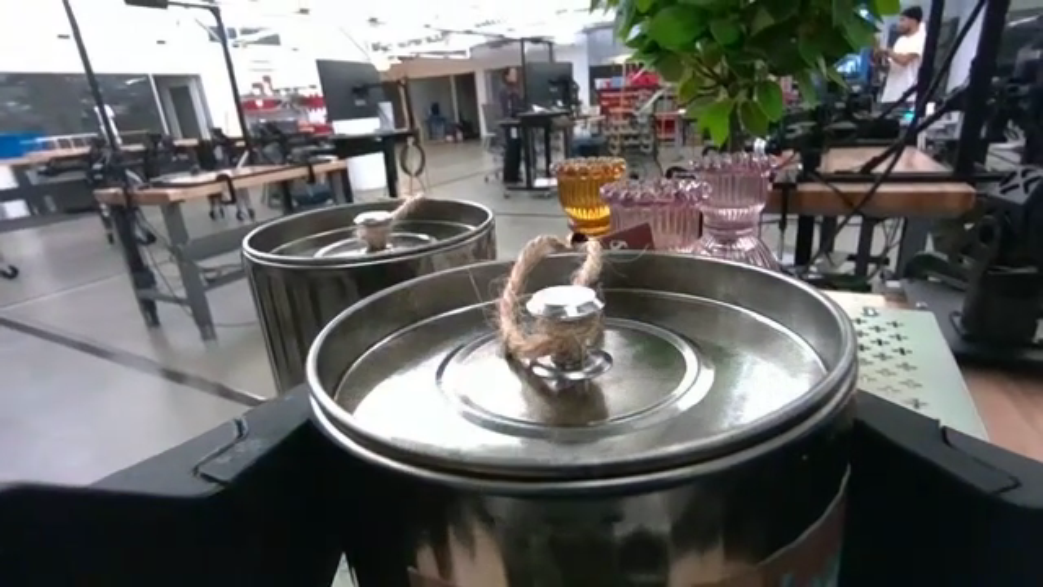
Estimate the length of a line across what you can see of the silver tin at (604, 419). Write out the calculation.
Physical size: about 7.2 cm
Edges: (316, 419), (851, 419)
Apparent size = 851 - 316 = 535 px
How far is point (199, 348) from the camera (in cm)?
298.4
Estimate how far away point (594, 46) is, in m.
4.859
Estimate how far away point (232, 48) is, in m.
4.370
